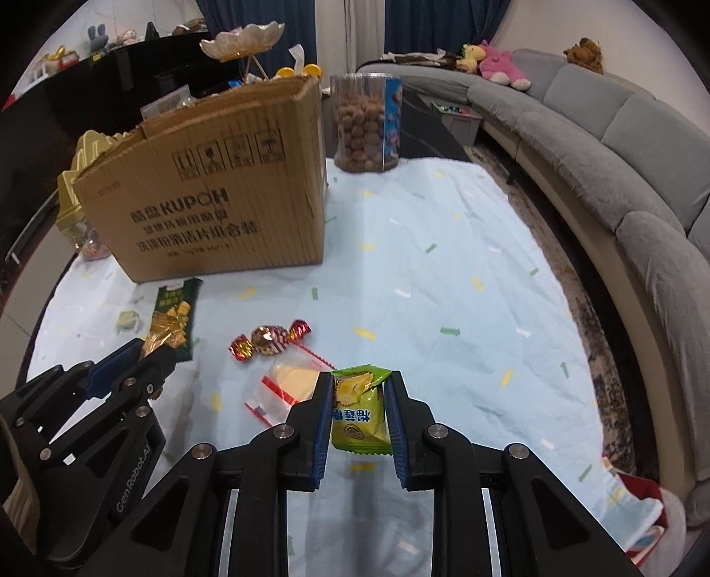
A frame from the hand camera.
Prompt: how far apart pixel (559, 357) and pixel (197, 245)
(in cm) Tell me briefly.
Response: Roughly 32.8 cm.

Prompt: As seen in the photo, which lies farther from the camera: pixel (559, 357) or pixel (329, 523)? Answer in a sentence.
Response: That would be pixel (559, 357).

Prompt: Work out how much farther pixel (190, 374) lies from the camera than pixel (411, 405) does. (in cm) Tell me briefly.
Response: Looks like 9.7 cm.

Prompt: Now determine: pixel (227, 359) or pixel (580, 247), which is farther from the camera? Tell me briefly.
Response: Looks like pixel (580, 247).

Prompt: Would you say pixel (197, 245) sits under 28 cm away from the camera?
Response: Yes.

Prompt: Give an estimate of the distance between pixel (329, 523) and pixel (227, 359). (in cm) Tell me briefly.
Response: Just about 14.0 cm.

